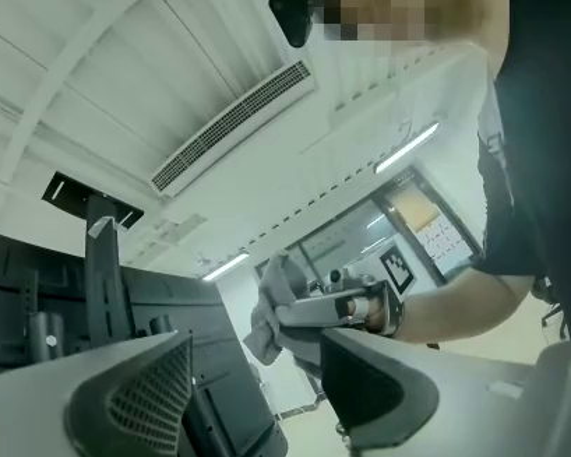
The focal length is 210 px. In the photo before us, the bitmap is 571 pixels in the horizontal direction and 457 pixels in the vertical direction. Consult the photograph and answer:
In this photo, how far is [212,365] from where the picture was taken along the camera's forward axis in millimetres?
442

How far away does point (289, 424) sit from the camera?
264.3 centimetres

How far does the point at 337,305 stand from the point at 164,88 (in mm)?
1603

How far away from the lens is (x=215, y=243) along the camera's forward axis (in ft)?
10.69

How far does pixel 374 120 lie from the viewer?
254.7cm

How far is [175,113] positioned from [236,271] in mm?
3313

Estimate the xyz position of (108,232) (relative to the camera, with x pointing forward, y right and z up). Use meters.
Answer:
(0.365, -0.383, -0.009)

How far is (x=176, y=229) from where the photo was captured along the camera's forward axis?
2.38 meters

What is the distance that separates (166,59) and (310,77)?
3.112ft

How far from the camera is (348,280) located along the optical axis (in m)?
0.27

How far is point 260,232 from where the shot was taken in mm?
3776

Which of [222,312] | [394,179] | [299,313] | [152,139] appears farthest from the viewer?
[394,179]

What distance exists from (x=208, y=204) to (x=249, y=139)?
74.1cm

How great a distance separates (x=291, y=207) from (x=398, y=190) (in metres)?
2.09

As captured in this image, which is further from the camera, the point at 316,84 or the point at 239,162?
the point at 239,162

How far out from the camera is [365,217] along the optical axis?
3976 millimetres

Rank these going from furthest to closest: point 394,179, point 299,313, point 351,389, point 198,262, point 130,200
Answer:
point 394,179 → point 198,262 → point 130,200 → point 299,313 → point 351,389

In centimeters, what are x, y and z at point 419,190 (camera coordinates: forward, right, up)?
(365.1, 250.3, 69.5)

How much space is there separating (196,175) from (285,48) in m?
1.20

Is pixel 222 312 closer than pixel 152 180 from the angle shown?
Yes

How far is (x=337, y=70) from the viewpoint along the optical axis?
1.68m

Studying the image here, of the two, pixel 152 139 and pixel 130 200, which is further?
pixel 130 200

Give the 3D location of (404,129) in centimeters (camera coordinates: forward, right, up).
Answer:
(251.4, 158.8, 129.4)
